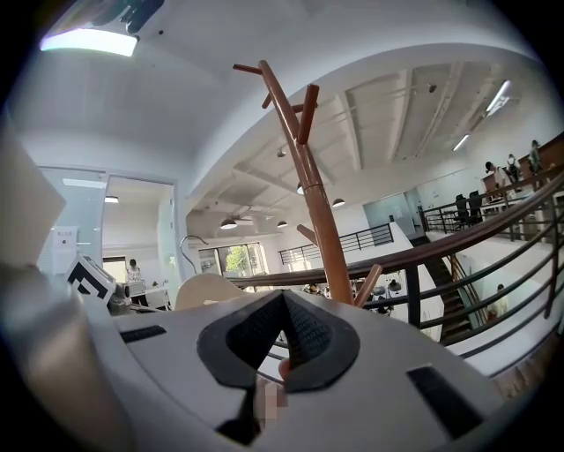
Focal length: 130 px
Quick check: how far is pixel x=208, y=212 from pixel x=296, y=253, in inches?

About 179.4 inches.

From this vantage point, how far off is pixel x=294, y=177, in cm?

About 457.0 centimetres.

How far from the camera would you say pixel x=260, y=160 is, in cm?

About 324.2 centimetres.

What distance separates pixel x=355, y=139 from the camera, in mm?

About 3359 millimetres.

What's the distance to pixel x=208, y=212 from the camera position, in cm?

About 443.9 centimetres.

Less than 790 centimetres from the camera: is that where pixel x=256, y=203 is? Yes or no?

Yes.

